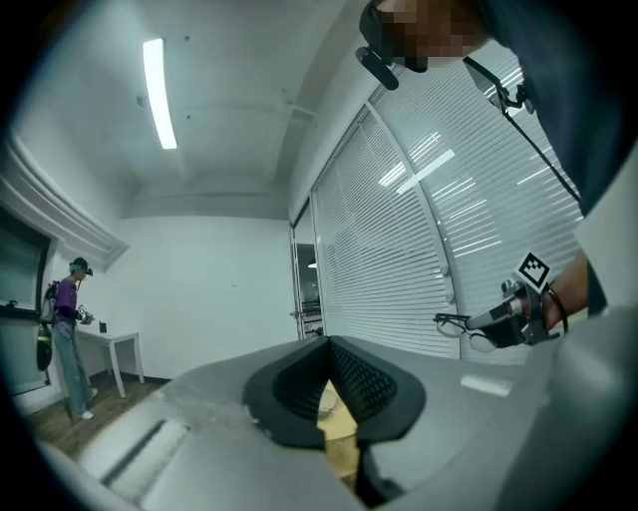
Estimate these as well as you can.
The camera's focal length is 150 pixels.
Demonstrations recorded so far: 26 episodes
farther from camera: point (284, 244) than point (438, 274)? Answer: yep
How far off is the white blinds near (399, 250) from whoever took this picture? I need it in metres. Leave out the unit. Answer: 0.69
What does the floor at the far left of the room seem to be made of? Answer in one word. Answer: Wood
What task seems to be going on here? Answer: Someone seems to be handling a pair of glasses with a hand-held gripper.
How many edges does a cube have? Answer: A cube has 12 edges.
Work out how far point (279, 299) is from the camera's viewpoint. I need it in metres. Leave out the unit. Answer: 2.10
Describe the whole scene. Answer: This is a wide fisheye view of a white room with a bright strip light on the ceiling and large windows covered by blinds on the right. A person leans in close at the upper right, with a gripper device near a pair of glasses, while dark gripper jaws fill the lower middle. In the background on the left, another person in a purple top and cap stands by a small white table.
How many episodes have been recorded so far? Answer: So far, 26 episodes have been recorded.
